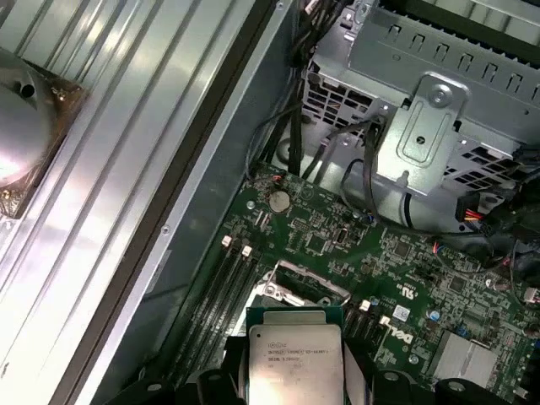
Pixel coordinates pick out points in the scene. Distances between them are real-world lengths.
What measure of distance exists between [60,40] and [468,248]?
0.490 metres

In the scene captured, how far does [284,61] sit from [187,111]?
135mm

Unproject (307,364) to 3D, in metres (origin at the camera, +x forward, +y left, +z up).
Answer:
(0.149, -0.017, -0.070)

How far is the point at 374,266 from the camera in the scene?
0.310 meters

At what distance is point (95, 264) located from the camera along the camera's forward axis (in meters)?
0.352

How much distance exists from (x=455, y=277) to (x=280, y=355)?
22.7cm

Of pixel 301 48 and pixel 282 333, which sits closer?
pixel 282 333

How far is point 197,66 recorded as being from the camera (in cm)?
36.9

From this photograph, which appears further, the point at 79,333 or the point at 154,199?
the point at 79,333

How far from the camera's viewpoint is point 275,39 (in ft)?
0.608

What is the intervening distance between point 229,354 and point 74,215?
300mm

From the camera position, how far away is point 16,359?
13.53 inches

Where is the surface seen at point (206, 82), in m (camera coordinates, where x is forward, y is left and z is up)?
(0.367, 0.069, 0.138)

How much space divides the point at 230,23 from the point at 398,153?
25.3cm

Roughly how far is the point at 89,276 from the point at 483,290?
0.390 metres

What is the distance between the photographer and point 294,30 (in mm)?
256

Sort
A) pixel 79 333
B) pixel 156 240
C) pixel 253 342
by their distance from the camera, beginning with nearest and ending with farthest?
pixel 253 342, pixel 156 240, pixel 79 333

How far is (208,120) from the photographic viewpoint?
0.177m

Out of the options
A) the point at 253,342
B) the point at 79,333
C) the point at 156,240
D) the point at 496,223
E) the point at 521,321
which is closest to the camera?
the point at 253,342

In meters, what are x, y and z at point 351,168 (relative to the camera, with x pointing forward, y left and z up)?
(0.335, -0.083, 0.039)

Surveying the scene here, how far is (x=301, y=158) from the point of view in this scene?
34.1cm

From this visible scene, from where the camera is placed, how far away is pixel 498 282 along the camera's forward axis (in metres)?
0.302

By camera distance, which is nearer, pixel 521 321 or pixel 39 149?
pixel 521 321
